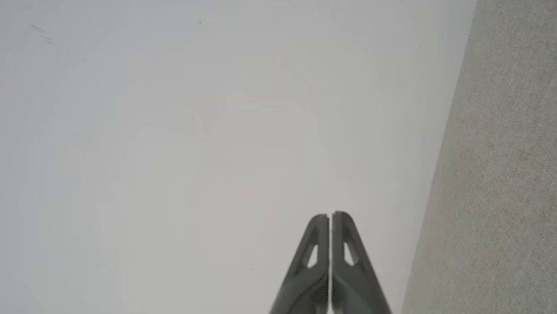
Let me know the depth of the spot at column 254, row 113. A rough figure will do.
roughly 546 mm

The spot at column 135, row 262 or the spot at column 198, row 43: which one is nearer the camera?
the spot at column 198, row 43

Is it more than 1200 mm from the camera to the spot at column 259, row 186? Write 1 for yes and 0 for no.
0

So which is further, the spot at column 132, row 58 or the spot at column 114, row 215?
the spot at column 114, row 215

Work out how far the spot at column 259, row 186 is from the spot at column 135, row 262. A rough figure will do.
roughly 288 mm

From where this photo was taken, how far away is the spot at column 41, row 226? A rough figure will do.
roughly 639 mm

Taking depth into account, what's the distance between the spot at column 114, row 215 and the spot at column 254, row 113? A rough figure will do.
roughly 318 mm

